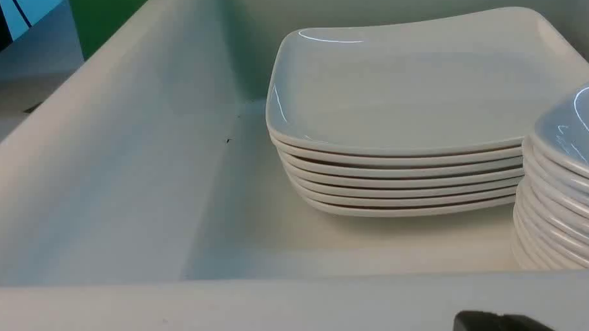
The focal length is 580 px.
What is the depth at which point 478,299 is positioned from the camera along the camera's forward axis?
0.14 metres

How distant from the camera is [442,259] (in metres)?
0.37

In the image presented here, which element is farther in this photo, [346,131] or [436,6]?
[436,6]

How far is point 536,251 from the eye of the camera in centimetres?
28.3

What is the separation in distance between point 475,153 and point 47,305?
0.27 meters

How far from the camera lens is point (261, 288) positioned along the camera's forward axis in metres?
0.15

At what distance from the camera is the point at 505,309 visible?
0.14 meters

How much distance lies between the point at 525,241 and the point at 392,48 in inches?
10.78

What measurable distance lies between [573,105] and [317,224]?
18.5cm

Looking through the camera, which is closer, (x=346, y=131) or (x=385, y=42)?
(x=346, y=131)

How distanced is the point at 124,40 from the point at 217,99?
0.17m

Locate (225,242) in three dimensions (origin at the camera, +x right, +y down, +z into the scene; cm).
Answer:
(-4.9, 5.5, 41.3)

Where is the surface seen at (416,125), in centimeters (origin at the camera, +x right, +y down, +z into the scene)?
(8.6, -2.8, 41.8)

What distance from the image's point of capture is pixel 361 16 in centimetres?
58.1

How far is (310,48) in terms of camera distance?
533mm

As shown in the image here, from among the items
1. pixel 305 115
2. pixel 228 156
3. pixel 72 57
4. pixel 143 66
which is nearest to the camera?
pixel 143 66

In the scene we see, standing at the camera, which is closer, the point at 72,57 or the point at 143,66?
the point at 143,66

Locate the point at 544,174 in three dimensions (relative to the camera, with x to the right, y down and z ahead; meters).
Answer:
(0.111, 0.004, 0.265)

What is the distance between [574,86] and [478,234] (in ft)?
0.44

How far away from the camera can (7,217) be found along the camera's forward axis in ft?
0.71

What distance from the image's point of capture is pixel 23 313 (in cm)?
15.5

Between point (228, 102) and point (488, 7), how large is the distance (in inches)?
10.41

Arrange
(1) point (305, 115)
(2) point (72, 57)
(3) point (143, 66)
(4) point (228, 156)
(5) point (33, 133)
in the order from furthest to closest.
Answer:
(2) point (72, 57)
(4) point (228, 156)
(1) point (305, 115)
(3) point (143, 66)
(5) point (33, 133)
